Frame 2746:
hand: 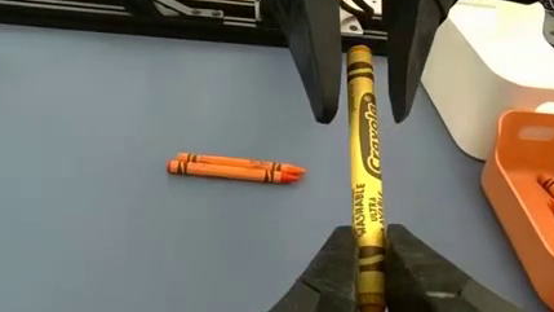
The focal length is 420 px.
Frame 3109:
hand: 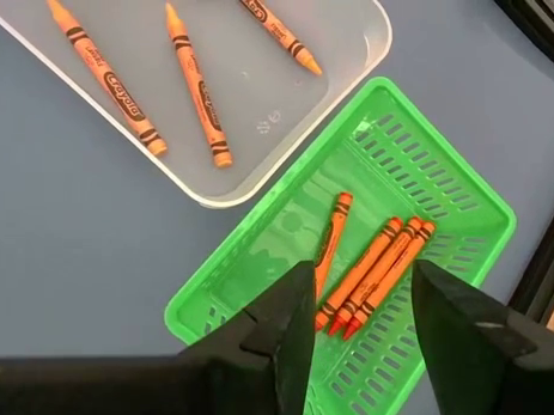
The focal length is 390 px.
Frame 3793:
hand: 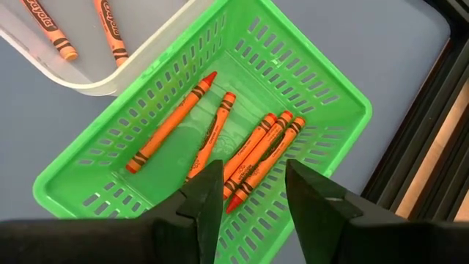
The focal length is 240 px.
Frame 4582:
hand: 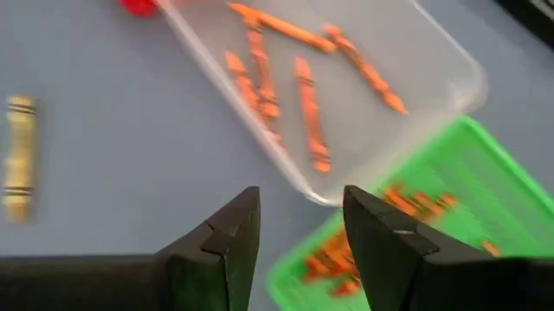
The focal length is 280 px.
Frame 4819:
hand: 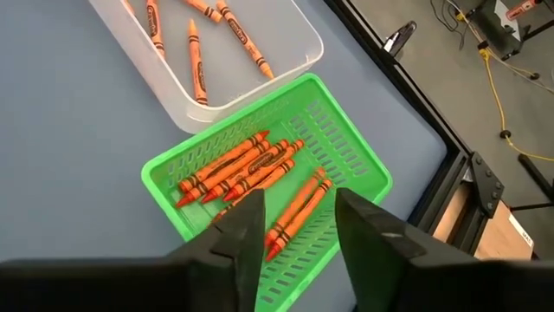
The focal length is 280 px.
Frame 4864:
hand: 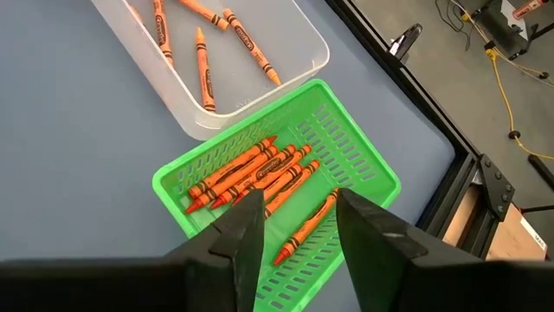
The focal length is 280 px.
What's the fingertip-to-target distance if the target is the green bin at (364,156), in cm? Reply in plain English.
14.1 cm from the fingertips.
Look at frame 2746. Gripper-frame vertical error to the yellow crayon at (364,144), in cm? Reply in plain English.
2.4 cm up.
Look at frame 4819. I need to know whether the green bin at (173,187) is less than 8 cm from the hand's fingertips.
Nope.
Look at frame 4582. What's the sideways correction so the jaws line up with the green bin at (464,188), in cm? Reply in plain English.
About 12.0 cm right.
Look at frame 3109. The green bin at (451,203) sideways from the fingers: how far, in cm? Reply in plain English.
6.2 cm right.
